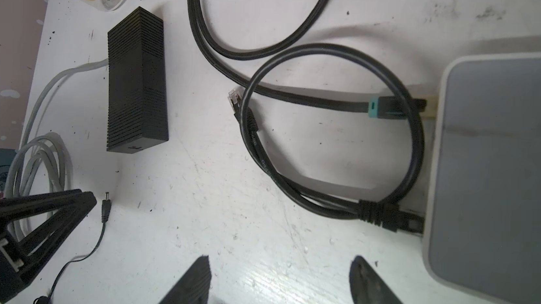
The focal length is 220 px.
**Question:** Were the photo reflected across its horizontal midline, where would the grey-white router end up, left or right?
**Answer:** Right

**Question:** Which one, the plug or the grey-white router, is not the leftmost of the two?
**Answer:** The grey-white router

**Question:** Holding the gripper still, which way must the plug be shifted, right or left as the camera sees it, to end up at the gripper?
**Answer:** Right

